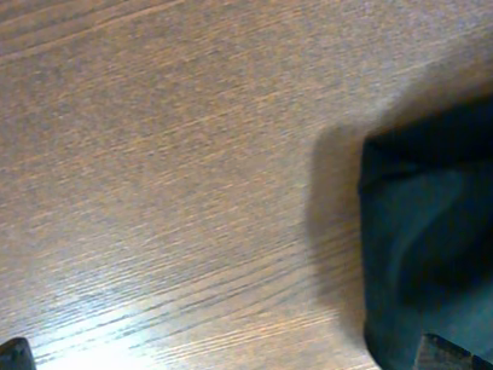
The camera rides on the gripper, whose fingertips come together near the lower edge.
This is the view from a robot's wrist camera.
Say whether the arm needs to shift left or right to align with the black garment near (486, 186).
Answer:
right
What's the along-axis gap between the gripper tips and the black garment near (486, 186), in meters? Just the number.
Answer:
0.112
